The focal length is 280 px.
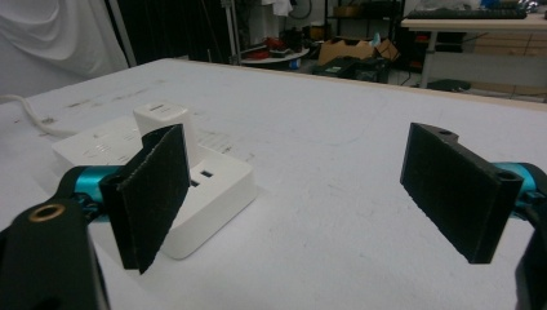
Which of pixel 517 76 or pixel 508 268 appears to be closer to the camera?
pixel 508 268

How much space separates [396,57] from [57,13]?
98.48 inches

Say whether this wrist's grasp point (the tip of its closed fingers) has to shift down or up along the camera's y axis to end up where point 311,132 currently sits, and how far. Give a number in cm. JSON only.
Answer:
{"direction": "up", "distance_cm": 3.3}

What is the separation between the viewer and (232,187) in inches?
8.28

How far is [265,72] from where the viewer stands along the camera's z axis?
558 mm

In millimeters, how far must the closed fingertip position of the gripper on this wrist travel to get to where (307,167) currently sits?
165

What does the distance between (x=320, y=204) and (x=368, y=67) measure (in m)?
1.686

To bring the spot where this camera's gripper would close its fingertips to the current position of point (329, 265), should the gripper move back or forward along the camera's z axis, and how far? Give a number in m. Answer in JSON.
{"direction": "forward", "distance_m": 0.068}

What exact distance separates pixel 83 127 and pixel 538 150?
54.6 centimetres

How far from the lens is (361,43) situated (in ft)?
8.184

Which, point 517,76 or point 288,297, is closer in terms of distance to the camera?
point 288,297

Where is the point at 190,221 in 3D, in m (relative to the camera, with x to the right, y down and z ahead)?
(-0.054, 0.044, 0.184)

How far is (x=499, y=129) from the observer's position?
314 mm

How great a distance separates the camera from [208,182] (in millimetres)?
215

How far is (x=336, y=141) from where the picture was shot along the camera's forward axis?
1.033 feet

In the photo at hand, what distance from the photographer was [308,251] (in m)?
0.191

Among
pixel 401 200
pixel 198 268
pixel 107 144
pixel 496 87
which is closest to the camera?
pixel 198 268

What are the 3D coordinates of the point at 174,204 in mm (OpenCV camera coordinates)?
(-33, 17, 95)

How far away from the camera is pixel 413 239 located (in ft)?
0.633

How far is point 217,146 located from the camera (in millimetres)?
321

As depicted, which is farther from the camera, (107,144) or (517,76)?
(517,76)

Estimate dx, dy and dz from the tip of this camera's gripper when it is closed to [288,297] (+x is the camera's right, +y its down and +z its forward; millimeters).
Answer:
(0, 77, 51)

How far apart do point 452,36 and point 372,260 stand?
265.7cm

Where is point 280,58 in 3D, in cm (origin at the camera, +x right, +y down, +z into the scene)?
(8.4, -108.5, 318.2)

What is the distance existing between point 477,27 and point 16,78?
87.13 inches

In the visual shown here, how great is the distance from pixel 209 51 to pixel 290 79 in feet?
4.216

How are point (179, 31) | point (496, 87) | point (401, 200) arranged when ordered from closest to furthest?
point (401, 200)
point (179, 31)
point (496, 87)
